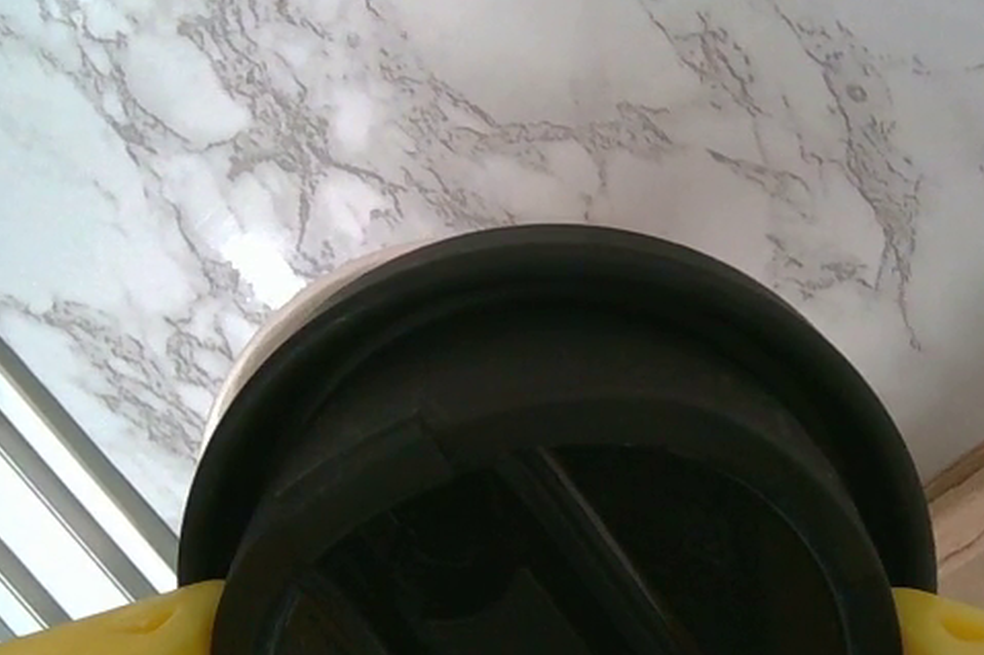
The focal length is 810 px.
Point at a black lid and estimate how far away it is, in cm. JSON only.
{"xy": [557, 557], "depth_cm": 8.1}
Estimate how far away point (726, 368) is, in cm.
8.3
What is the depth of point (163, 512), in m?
0.248
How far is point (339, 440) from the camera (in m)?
0.074
